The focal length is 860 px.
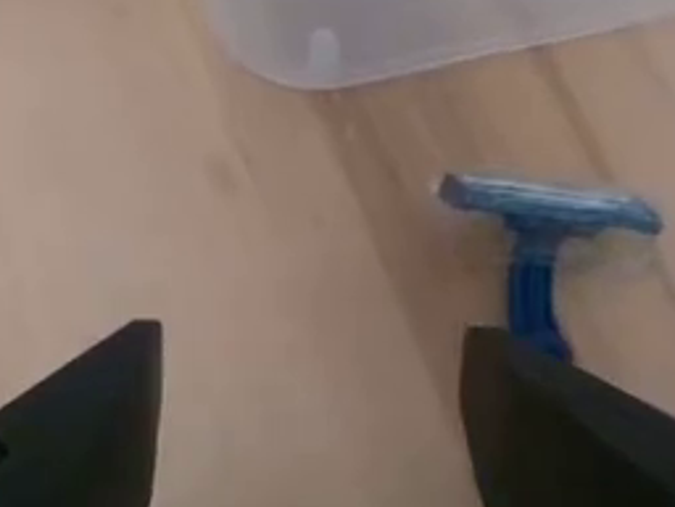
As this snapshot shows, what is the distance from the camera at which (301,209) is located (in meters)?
0.173

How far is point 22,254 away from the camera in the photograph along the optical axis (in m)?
0.166

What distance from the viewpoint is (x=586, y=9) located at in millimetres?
193

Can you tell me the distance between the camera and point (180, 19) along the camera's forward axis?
0.612 ft

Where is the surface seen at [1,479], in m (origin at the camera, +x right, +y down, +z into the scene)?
(-0.026, 0.017, 0.065)

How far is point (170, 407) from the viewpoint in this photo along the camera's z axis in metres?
0.159

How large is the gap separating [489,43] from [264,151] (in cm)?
5.5

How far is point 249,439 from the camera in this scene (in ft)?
0.518

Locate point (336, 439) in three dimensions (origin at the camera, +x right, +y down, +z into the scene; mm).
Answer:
(-1, 34, 159)

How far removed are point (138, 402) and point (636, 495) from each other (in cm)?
4.8

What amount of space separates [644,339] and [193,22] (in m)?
0.113

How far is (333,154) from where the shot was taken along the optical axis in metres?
0.178

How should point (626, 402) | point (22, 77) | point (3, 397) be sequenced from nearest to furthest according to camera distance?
point (626, 402)
point (3, 397)
point (22, 77)

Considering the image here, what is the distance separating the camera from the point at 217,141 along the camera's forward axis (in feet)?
0.580

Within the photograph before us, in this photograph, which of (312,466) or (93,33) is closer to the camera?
(312,466)

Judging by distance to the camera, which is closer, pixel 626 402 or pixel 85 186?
pixel 626 402

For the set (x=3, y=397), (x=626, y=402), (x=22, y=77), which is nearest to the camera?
(x=626, y=402)

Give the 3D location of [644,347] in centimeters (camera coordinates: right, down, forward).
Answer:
(5.7, 1.7, 16.9)

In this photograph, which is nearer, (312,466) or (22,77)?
(312,466)

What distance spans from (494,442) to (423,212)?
8.2 cm

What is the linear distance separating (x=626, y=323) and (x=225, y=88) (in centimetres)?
9.3

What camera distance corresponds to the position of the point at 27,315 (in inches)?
6.38
